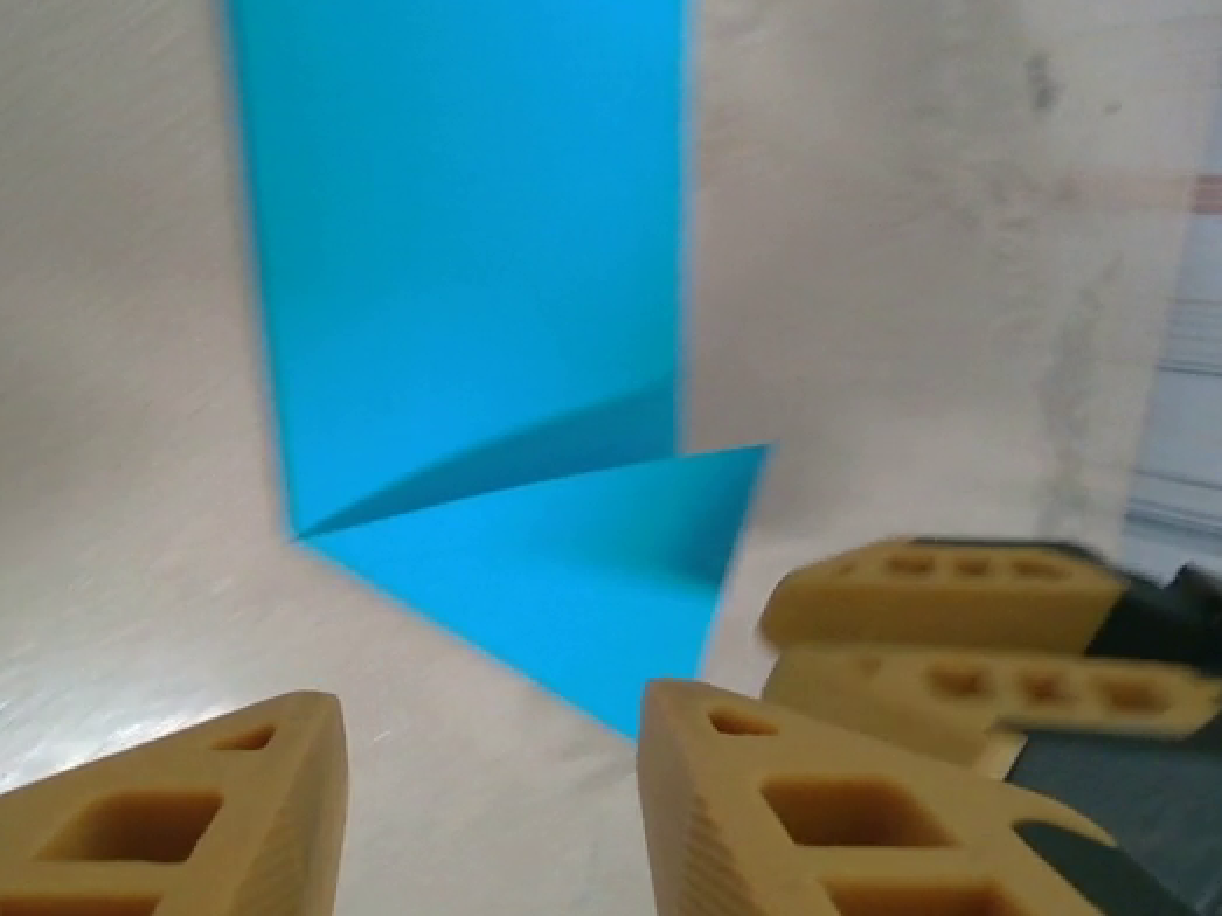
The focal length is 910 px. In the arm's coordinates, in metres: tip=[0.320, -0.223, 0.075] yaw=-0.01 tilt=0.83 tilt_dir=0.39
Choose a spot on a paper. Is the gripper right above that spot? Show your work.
Paper: at (456, 12)
Where the gripper would land: (208, 579)
Offset right in the image ≈ 0.045 m
Offset up in the image ≈ 0.086 m
Image right, in the arm's axes = (cos(yaw), sin(yaw)) = (cos(-0.01), sin(-0.01)) = (1.000, -0.010)
Image up, in the arm's axes = (-sin(yaw), cos(yaw)) = (0.010, 1.000)
Move = offset right × image right + offset up × image up = 0.045 × (1.000, -0.010) + 0.086 × (0.010, 1.000) = (0.046, 0.086) m
New position = tip + move = (0.320, -0.223) + (0.046, 0.086) = (0.366, -0.137) m
Length of the move = √(0.046² + 0.086²) = 0.098 m
Lined up (within 0.02 m)? 0.098 ≥ 0.02, so no
